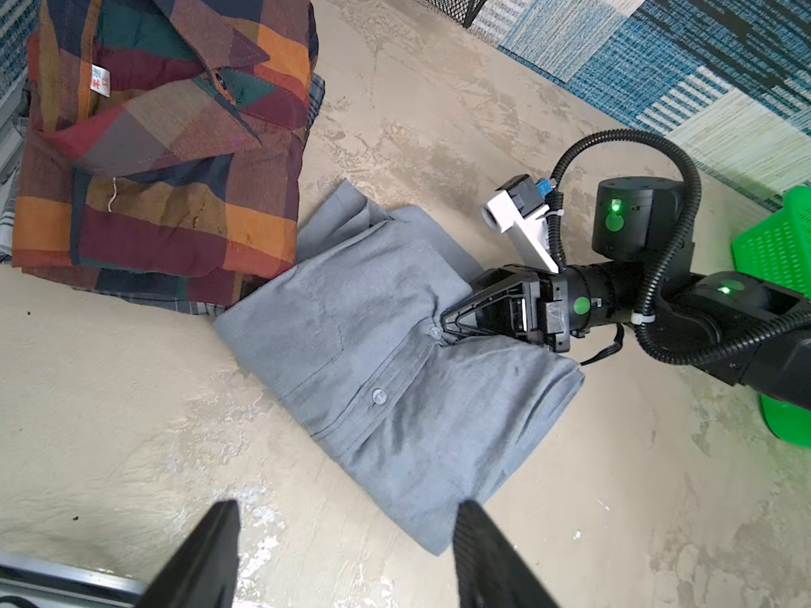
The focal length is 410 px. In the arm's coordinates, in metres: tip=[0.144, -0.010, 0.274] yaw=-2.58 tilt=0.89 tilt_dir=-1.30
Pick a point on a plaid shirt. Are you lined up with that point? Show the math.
Plaid shirt: at (160, 195)
Where the gripper would land if lowered vertically: (233, 482)
Gap right in the image ≈ -0.076 m
Gap up in the image ≈ 0.186 m
Image right, in the arm's axes = (cos(yaw), sin(yaw)) = (cos(-2.58), sin(-2.58)) = (-0.846, -0.533)
Image up, in the arm's axes = (-sin(yaw), cos(yaw)) = (0.533, -0.846)
Move = gap right × image right + gap up × image up = -0.076 × (-0.846, -0.533) + 0.186 × (0.533, -0.846) = (0.163, -0.117) m
New position = tip + move = (0.144, -0.010) + (0.163, -0.117) = (0.307, -0.127) m
Length of the move = √(0.163² + (-0.117)²) = 0.201 m
Lined up (within 0.02 m)? 0.201 ≥ 0.02, so no
